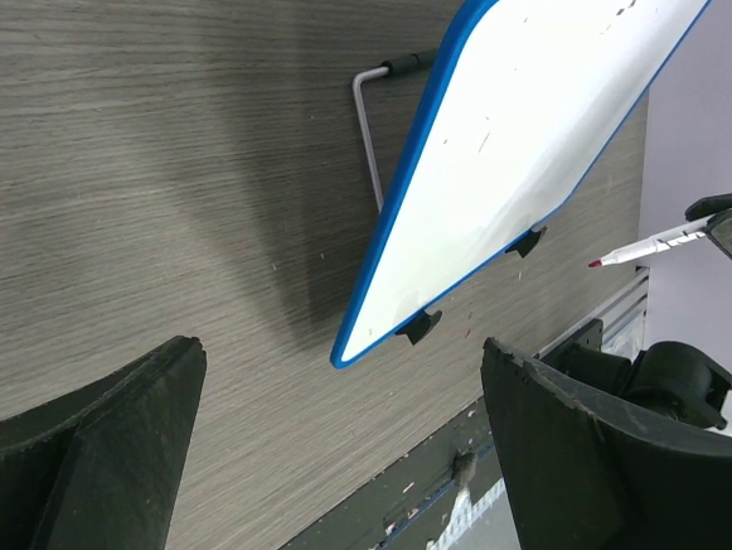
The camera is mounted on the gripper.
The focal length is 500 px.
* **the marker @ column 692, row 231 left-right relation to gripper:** Right.
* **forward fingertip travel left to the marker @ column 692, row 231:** 11 centimetres.
